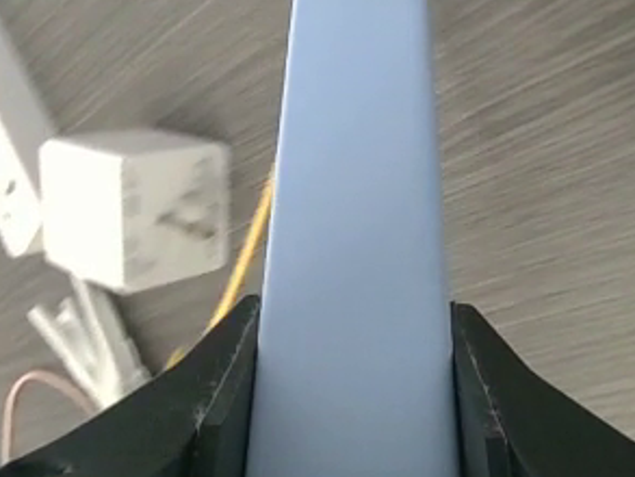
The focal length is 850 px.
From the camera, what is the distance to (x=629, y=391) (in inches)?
10.71

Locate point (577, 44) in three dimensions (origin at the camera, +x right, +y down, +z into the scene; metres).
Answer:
(0.082, -0.061, 0.261)

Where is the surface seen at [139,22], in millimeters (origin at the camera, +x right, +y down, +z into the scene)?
(-86, -105, 415)

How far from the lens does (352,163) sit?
5.20 inches

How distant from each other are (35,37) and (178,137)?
0.14 metres

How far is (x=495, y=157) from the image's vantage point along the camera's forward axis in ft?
0.95

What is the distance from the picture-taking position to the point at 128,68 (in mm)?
428

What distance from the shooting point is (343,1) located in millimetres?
155

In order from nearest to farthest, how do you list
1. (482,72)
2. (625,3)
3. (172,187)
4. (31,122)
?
(625,3) → (482,72) → (172,187) → (31,122)

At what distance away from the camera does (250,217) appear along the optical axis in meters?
0.39

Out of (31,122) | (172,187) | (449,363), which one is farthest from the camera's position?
(31,122)

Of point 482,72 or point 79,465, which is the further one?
point 482,72

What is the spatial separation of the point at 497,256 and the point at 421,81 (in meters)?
0.17

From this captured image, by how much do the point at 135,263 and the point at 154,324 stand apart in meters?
0.10

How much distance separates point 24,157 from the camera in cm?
46.8

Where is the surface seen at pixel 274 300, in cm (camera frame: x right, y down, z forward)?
(-0.6, 0.8, 11.8)

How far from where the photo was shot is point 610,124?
0.26 m

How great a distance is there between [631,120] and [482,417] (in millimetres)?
191

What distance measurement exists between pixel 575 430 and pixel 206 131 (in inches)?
12.88

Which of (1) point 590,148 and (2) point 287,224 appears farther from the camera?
(1) point 590,148

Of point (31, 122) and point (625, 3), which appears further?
point (31, 122)

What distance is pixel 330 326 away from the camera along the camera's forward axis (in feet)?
0.38

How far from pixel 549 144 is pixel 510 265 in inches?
1.81
